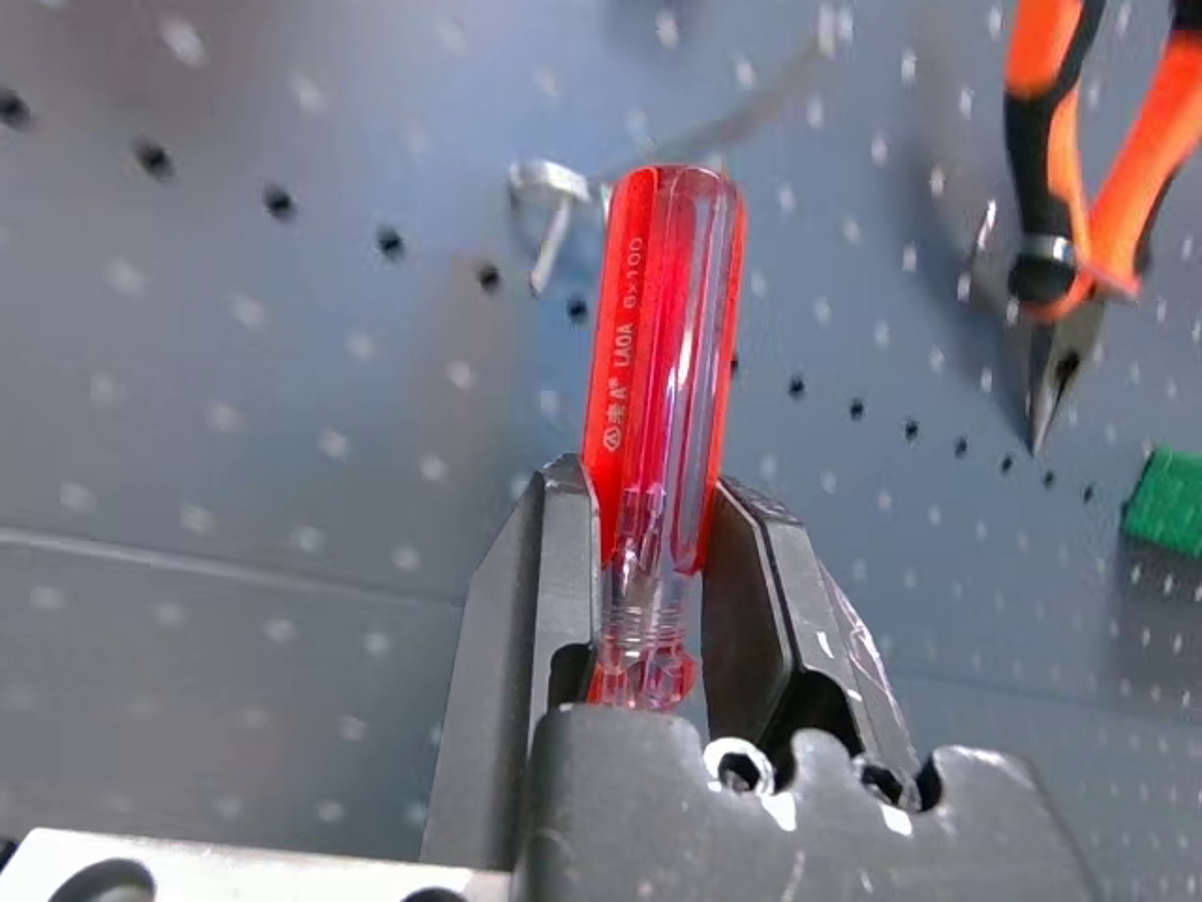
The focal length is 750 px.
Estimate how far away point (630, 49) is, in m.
0.185
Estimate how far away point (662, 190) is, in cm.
17.8
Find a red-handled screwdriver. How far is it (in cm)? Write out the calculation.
Pixel: (662, 395)
Edge pixels: (586, 428), (722, 443)
Size in the image = √((722 − 586)² + (443 − 428)²) = 137 px
True size ≈ 3.3 cm
Depth = focal length × true size / size in the image = 750 × 3.3 / 137 = 18.1 cm
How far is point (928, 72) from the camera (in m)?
0.216
